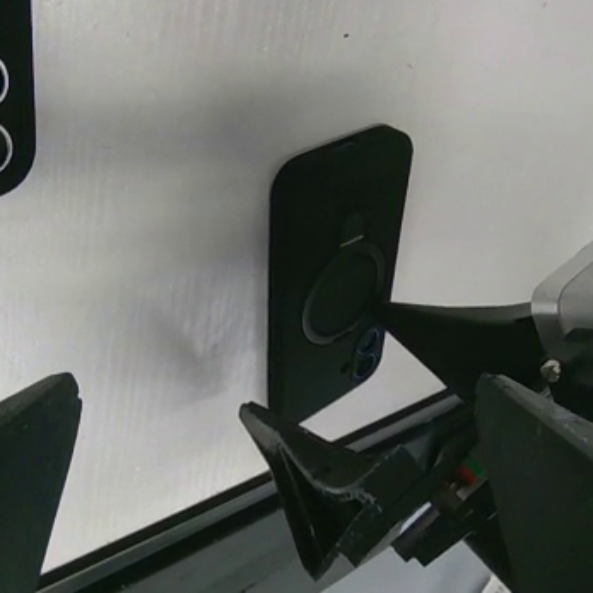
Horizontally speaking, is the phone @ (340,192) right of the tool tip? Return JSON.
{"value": true}
